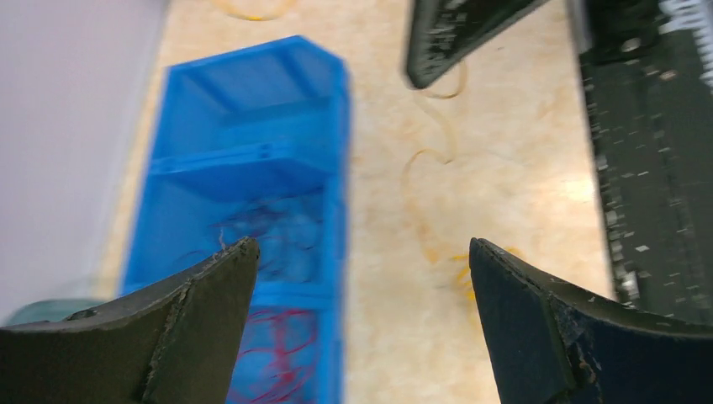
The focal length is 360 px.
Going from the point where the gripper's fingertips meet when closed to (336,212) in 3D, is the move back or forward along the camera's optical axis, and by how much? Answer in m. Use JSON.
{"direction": "forward", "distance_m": 0.272}

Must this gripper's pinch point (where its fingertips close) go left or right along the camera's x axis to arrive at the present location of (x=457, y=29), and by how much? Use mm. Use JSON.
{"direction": "right", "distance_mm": 45}

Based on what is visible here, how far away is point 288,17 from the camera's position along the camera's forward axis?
0.616 m

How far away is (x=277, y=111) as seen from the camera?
0.556 meters

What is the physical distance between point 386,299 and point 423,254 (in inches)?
2.64

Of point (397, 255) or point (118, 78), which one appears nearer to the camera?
point (397, 255)

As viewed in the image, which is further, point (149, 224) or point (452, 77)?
point (452, 77)

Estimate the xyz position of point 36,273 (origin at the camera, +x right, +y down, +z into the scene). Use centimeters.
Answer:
(-47.4, 10.5, 52.3)

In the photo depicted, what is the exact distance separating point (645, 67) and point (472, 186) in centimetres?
23.2

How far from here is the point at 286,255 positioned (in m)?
0.471

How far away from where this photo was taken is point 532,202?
1.329ft

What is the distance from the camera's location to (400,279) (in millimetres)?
423

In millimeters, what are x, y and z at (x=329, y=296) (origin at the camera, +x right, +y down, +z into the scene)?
(-35, 99, 379)

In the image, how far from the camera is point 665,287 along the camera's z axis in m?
0.342

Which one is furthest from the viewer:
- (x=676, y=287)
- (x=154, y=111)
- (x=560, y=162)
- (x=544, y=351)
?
(x=154, y=111)

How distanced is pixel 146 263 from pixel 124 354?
16.31 inches

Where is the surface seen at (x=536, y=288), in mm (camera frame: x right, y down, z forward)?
(45, 22, 93)

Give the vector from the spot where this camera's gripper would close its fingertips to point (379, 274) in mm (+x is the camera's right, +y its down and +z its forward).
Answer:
(20, 67, 283)

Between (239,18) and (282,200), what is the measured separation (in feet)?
1.258

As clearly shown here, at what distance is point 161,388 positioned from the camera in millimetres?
80

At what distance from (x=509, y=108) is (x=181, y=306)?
446 mm

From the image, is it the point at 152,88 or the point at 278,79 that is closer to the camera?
the point at 278,79

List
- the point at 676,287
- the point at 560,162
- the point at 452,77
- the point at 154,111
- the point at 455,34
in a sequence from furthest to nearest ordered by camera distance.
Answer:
the point at 154,111, the point at 452,77, the point at 560,162, the point at 676,287, the point at 455,34

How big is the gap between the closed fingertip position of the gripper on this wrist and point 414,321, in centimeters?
28.5

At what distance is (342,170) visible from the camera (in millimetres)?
444

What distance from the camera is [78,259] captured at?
0.578 m

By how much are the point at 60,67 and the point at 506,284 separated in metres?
0.730
